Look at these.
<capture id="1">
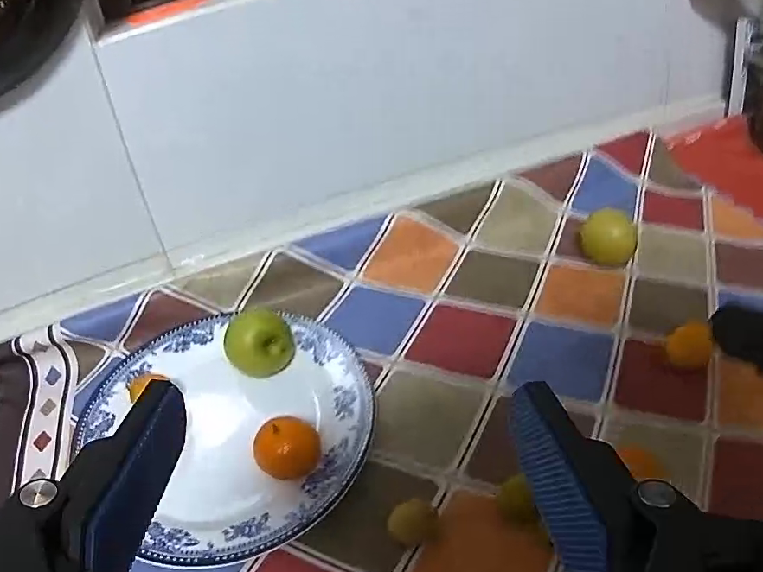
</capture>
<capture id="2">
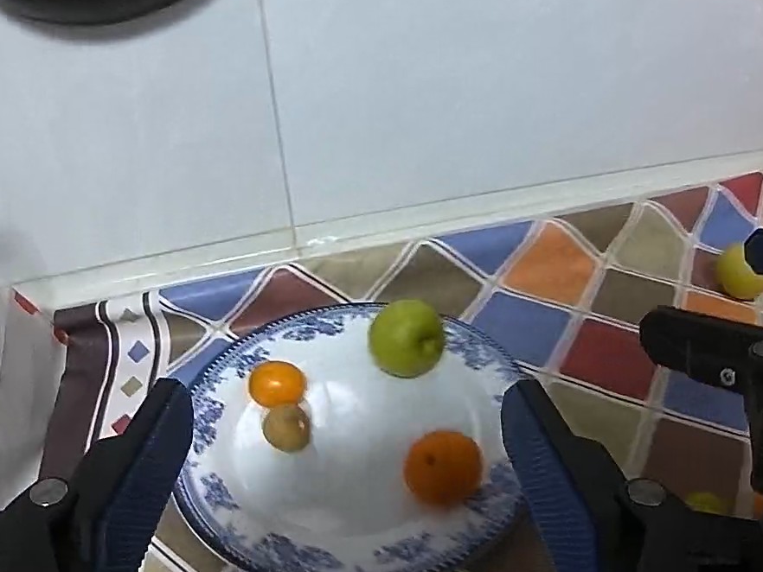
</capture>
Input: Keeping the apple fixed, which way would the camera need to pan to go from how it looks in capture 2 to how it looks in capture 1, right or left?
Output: right
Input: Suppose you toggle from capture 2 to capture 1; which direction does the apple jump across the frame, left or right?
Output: left
